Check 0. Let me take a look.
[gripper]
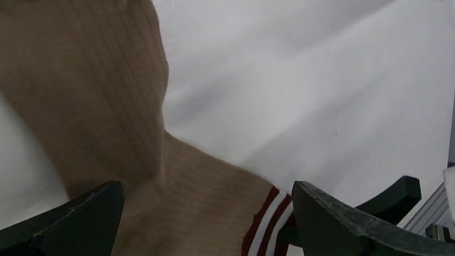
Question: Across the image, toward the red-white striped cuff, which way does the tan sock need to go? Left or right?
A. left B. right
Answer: B.

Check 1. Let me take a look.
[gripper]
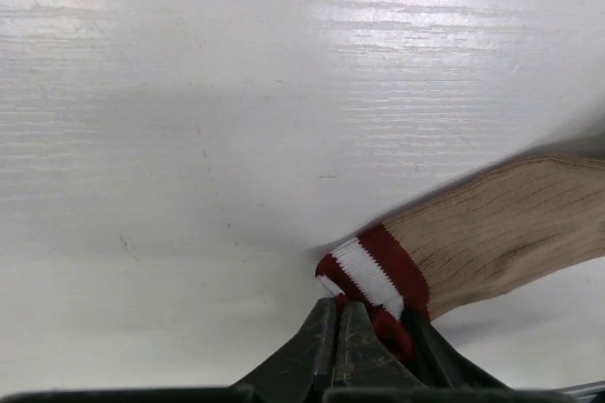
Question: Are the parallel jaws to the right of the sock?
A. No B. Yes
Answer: A.

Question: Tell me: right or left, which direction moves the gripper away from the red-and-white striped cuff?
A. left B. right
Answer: A.

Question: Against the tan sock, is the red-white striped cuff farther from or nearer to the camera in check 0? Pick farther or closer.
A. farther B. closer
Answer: A.

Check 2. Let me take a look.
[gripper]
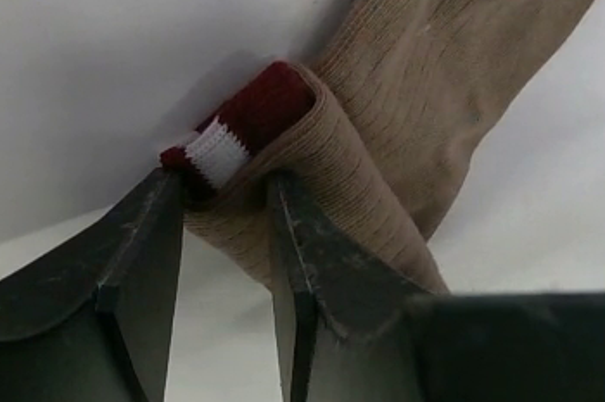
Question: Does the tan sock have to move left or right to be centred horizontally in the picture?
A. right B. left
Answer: B.

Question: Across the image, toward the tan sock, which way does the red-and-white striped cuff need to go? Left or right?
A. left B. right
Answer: B.

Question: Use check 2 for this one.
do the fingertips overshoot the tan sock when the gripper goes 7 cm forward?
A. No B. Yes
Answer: B.

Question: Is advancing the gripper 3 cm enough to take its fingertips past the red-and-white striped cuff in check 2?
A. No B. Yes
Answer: B.

